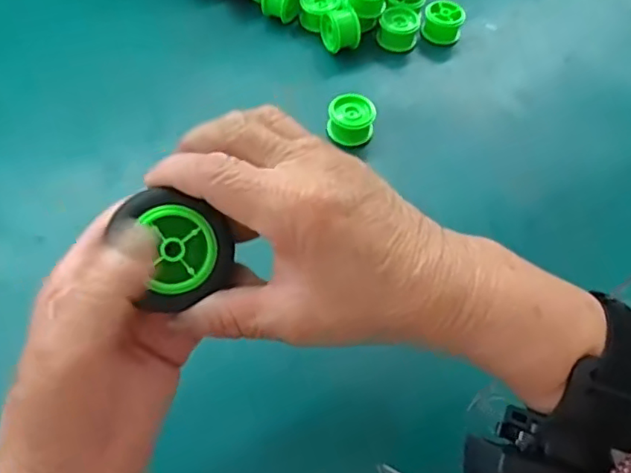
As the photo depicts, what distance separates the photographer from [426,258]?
0.22m

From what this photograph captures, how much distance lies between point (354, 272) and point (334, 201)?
0.03 meters

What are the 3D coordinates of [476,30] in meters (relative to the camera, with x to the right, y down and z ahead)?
(0.144, -0.183, 0.510)

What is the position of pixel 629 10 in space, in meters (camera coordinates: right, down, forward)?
(0.297, -0.214, 0.539)

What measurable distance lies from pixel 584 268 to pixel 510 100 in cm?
15.0

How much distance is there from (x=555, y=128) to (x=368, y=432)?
28.2cm

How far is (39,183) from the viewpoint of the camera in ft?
1.27

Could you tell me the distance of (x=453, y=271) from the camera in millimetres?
220

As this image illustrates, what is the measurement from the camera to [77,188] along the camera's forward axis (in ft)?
1.28

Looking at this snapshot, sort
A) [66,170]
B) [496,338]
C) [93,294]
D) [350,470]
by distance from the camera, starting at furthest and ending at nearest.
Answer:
1. [66,170]
2. [350,470]
3. [496,338]
4. [93,294]

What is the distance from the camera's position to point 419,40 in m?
0.49

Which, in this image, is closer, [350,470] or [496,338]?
[496,338]

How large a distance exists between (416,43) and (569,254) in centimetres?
21.9

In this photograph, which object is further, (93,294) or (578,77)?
(578,77)

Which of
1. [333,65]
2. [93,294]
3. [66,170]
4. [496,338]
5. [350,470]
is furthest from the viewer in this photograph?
[333,65]

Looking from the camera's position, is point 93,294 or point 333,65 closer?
point 93,294

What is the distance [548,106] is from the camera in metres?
0.46

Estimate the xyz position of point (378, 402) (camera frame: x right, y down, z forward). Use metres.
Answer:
(0.036, 0.092, 0.327)

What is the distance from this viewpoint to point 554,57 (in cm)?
49.3

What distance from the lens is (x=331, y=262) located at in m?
0.21

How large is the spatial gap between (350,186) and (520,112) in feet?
0.96

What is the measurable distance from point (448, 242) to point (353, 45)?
0.28m

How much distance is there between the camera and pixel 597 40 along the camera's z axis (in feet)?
1.67
